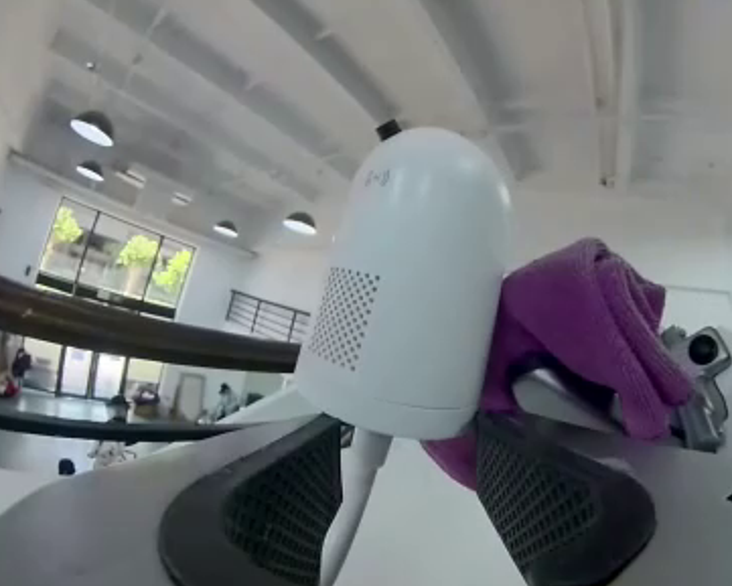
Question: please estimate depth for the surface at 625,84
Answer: About 5.4 feet.

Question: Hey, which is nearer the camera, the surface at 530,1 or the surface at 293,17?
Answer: The surface at 530,1.

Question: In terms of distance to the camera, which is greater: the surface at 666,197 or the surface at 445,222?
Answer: The surface at 666,197.

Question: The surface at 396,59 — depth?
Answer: About 9.3 feet.

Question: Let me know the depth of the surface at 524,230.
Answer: About 12.9 feet.

